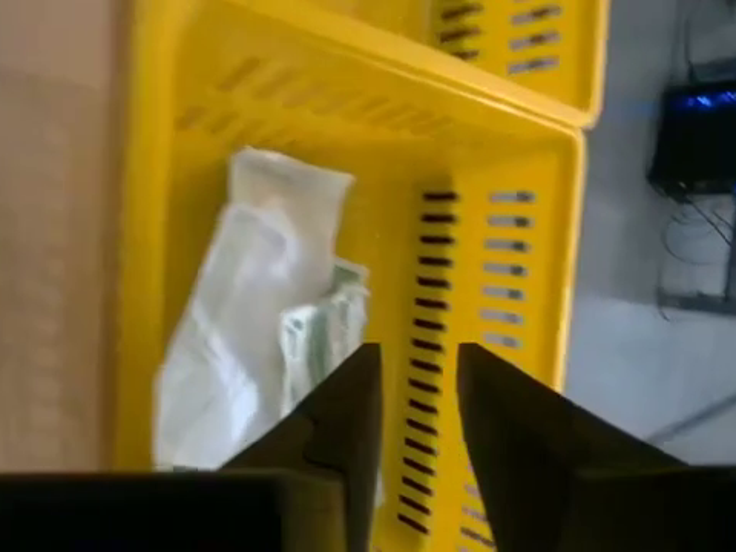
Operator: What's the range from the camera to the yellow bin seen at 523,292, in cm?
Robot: 14.0cm
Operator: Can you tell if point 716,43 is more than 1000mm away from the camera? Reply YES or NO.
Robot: YES
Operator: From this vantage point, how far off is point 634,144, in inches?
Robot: 80.7in
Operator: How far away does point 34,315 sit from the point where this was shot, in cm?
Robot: 10.7cm
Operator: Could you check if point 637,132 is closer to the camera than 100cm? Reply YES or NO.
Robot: NO
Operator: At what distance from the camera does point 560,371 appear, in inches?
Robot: 5.3in
